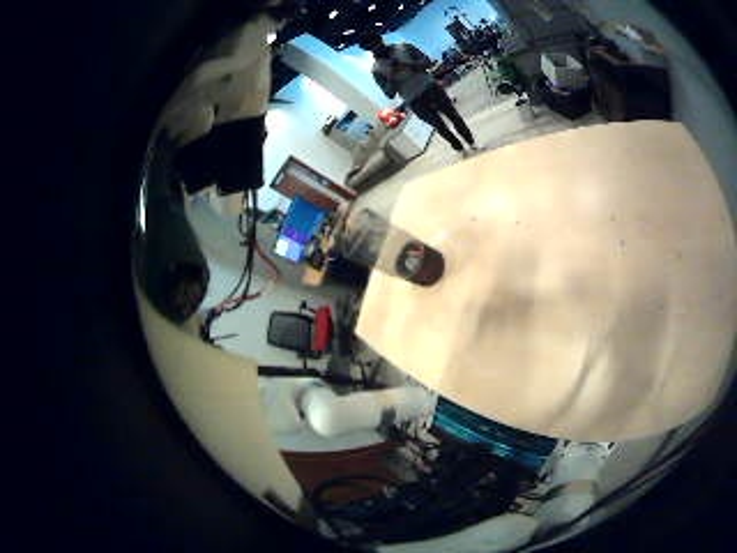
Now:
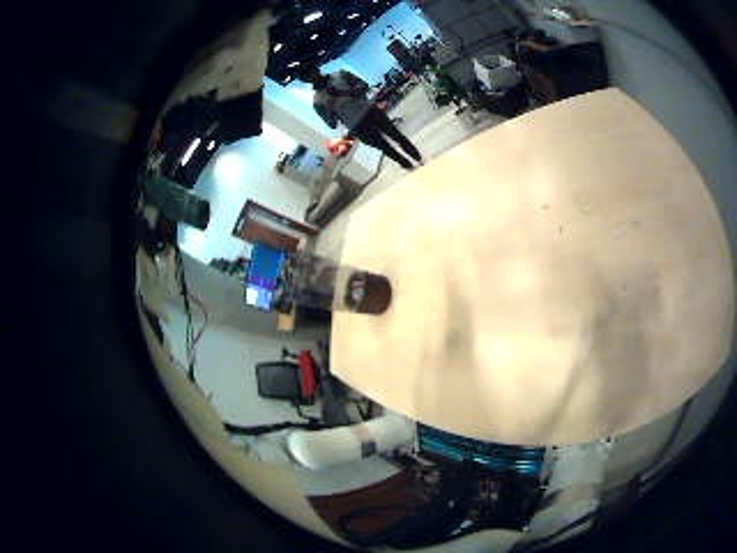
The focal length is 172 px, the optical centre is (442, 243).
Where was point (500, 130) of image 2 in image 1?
[569, 136]
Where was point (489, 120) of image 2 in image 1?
[549, 117]
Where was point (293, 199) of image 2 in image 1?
[335, 161]
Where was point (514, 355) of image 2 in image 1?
[552, 348]
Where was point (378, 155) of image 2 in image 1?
[429, 132]
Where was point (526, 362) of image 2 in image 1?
[561, 356]
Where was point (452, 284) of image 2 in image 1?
[506, 272]
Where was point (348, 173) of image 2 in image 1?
[396, 146]
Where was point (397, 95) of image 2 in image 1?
[454, 75]
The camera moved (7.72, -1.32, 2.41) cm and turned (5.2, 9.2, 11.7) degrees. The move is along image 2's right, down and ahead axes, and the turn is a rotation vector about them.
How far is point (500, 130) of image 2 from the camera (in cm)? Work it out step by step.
In image 1: (569, 136)
Lens distortion: too large to triangulate
Depth ≈ 42.9 cm
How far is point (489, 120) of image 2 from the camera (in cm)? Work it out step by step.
In image 1: (549, 117)
Lens distortion: too large to triangulate
Depth ≈ 159.4 cm
